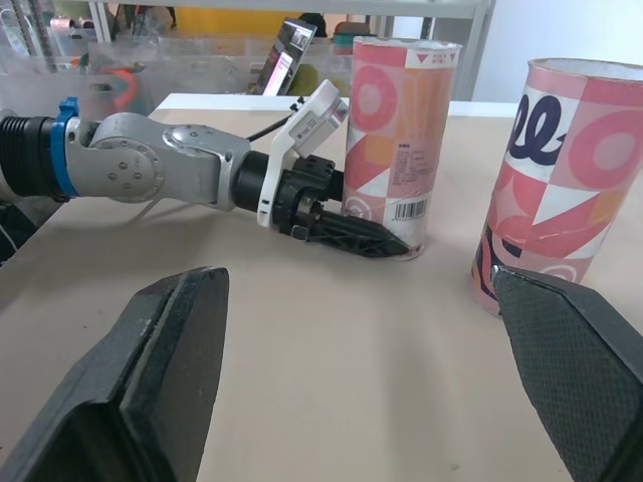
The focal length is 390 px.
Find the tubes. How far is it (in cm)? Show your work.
Pixel: (397, 132)
Edges: (377, 222), (408, 40)
Apparent span = sqrt((408 - 377)**2 + (222 - 40)**2) = 185 px
Actual span ~ 11.7 cm
Depth = focal length * actual span / apparent span = 390 * 11.7 / 185 = 24.7 cm
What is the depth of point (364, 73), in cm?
23.7
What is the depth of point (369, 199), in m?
0.276
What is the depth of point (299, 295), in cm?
26.4
